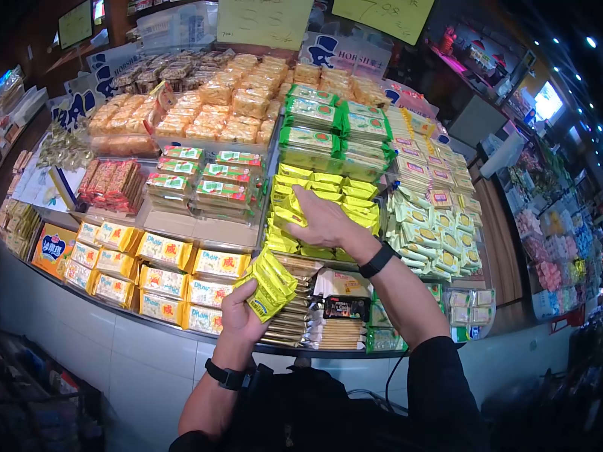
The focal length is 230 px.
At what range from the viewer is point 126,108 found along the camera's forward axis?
18.37 inches

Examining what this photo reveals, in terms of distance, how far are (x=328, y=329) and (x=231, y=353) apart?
0.874ft

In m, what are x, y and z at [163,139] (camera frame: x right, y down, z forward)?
(-0.327, -0.209, 0.457)

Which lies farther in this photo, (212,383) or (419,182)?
(419,182)

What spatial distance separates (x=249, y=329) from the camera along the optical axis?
330 millimetres

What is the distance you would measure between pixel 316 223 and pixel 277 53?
623mm

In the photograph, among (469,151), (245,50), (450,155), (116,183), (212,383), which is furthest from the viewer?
(469,151)

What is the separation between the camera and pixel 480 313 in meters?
0.61

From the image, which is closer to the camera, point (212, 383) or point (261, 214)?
point (212, 383)

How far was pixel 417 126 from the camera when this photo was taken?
0.77m

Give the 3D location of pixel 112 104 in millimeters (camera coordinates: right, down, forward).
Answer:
(-587, -388, 467)

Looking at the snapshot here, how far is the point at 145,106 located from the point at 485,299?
4.193ft

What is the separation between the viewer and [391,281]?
0.33 m

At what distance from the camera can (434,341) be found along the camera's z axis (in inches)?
10.34

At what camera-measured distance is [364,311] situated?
518 mm

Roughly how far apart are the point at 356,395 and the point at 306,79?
5.518 feet

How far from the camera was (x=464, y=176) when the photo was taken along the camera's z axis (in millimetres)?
860

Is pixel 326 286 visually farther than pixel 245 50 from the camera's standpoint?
No

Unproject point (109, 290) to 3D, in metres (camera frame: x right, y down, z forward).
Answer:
(-0.475, 0.157, 0.413)

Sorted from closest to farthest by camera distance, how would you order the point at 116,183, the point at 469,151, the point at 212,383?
the point at 212,383 → the point at 116,183 → the point at 469,151

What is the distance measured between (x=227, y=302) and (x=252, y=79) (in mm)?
548

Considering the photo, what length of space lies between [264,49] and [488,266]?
1.20 metres

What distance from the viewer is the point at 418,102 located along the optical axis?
123.5cm
